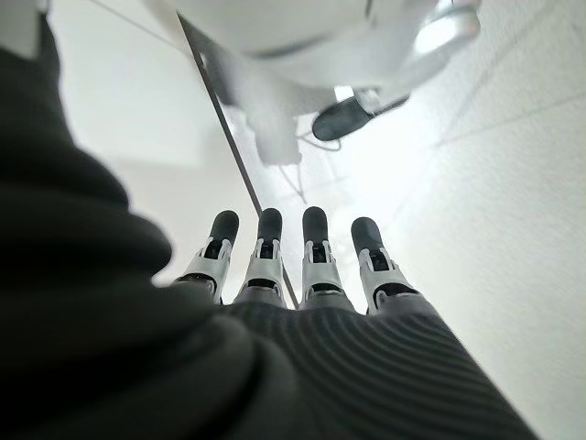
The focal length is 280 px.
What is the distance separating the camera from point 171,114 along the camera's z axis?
1.286 feet

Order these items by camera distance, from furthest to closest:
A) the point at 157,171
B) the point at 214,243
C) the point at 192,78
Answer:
the point at 192,78 → the point at 157,171 → the point at 214,243

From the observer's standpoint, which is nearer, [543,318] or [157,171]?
[157,171]

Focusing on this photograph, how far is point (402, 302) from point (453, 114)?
57.7 cm

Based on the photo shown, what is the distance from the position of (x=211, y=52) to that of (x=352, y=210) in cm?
43.7

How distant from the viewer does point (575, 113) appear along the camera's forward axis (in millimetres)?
523

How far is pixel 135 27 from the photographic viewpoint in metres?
0.389

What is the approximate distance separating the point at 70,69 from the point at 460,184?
61.7cm

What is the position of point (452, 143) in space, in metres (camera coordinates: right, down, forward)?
(0.334, -0.110, 0.547)

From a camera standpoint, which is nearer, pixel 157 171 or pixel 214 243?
pixel 214 243

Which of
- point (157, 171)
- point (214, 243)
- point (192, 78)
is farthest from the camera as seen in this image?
point (192, 78)

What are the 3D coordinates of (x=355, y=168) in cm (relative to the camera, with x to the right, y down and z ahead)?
(16.7, -7.0, 58.6)

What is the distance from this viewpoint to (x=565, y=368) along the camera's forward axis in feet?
1.877

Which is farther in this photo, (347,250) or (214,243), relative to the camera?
(347,250)

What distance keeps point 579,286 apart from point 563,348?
0.127 meters

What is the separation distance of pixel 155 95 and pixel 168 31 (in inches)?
6.97

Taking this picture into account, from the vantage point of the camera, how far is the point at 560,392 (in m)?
0.575

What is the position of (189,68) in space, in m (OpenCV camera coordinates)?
(-0.146, -0.234, 0.508)

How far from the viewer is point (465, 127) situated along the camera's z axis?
53.9 cm

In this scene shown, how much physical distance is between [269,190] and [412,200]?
289 millimetres

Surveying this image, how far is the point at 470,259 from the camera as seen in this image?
0.577 meters

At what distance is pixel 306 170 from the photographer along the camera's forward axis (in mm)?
604

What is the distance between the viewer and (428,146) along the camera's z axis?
0.555 metres
